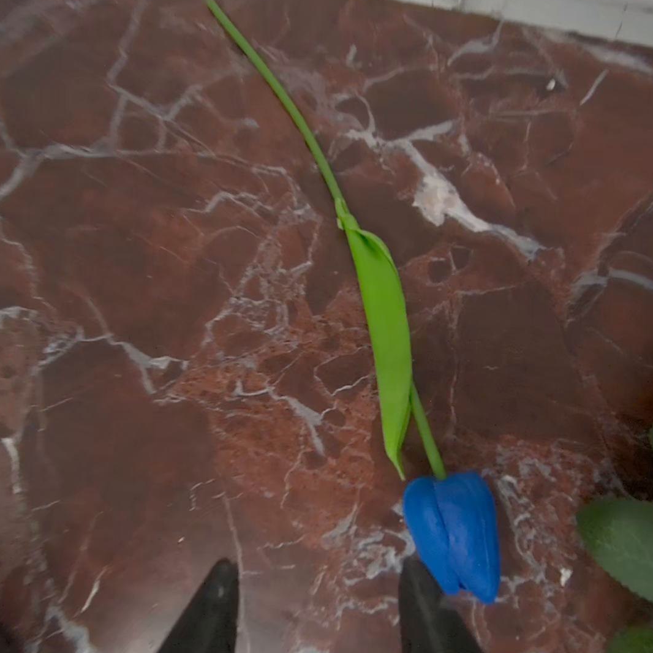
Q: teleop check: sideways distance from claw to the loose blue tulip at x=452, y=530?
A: 50mm to the right
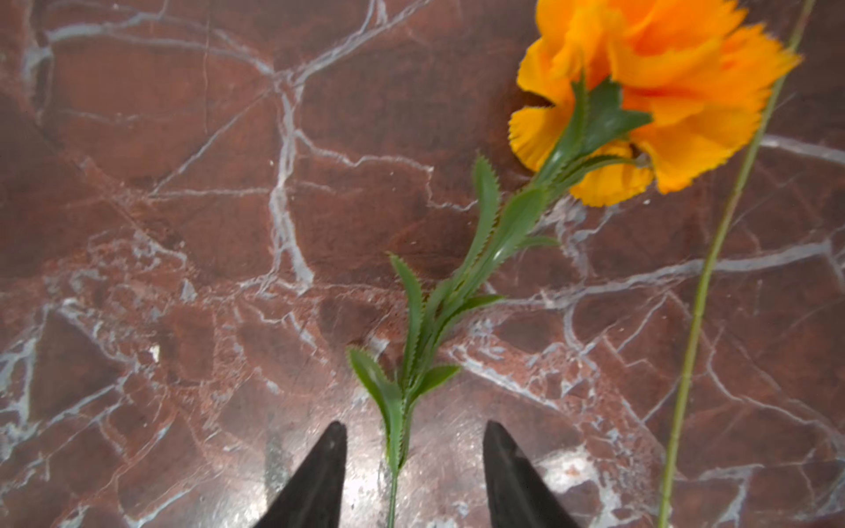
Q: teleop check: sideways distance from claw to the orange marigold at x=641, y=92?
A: 65mm to the right
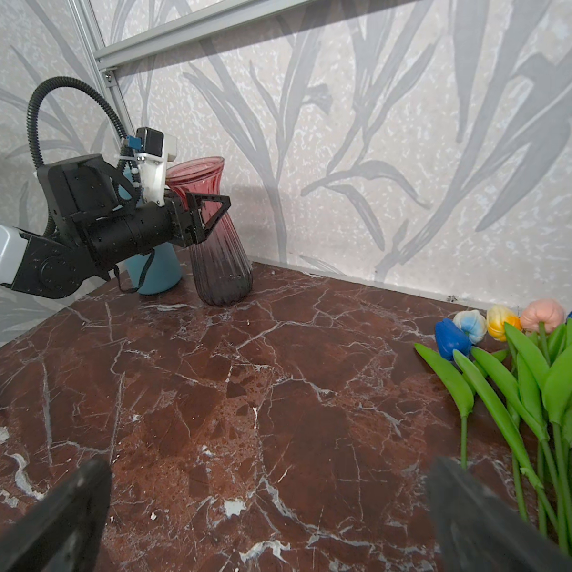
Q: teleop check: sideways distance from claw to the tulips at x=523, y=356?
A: 261mm to the right
